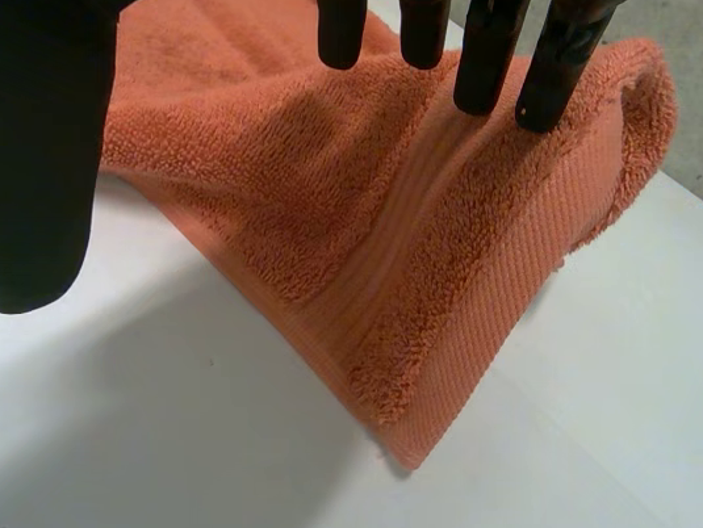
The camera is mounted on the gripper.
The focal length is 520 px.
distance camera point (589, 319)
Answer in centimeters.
29.3cm
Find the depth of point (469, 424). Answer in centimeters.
20.0cm
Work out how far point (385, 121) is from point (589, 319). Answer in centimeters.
18.0cm
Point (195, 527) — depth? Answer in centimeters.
13.7cm
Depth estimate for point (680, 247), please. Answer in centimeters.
45.8cm
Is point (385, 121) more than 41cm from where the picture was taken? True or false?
false
